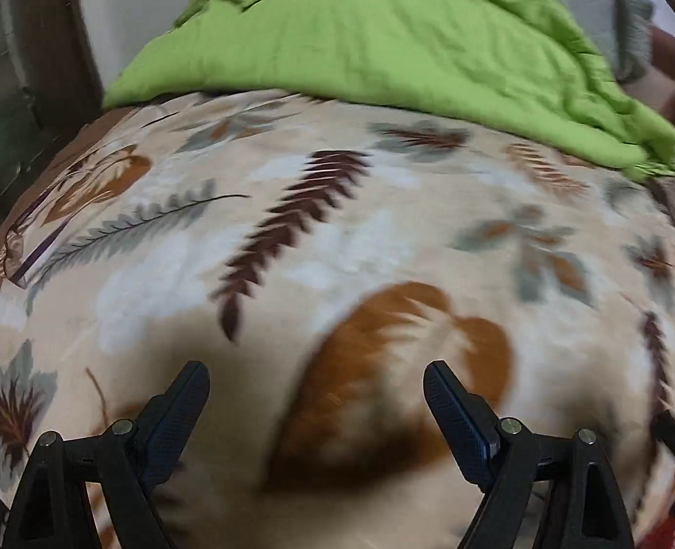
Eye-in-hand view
Q: How far is the surface at 266,135 from me, looking through this camera? Use a full sentence.
A: The distance from the camera to the surface at 266,135 is 34.1 cm.
Q: The surface at 412,467 closer than the surface at 435,373? (yes/no)
A: No
Q: What's the depth to the surface at 171,333? Use a full sentence.
A: Looking through the camera, the surface at 171,333 is about 16.7 cm away.
Q: Please report the distance between the lens and the surface at 184,73. Use a full sentence.
A: In camera coordinates, the surface at 184,73 has a depth of 43.2 cm.
Q: How far from the camera would you say the surface at 94,364 is? Use a full sentence.
A: The z-distance from the camera to the surface at 94,364 is 14.7 cm.
Q: Say the depth of the surface at 547,274. Use a full sentence.
A: The surface at 547,274 appears at a camera distance of 21.9 cm.
Q: Please compute the straight-line distance between the surface at 412,467 and the surface at 184,73. Reply in plain English.
A: Straight-line distance, the surface at 412,467 to the surface at 184,73: 67.4 cm.
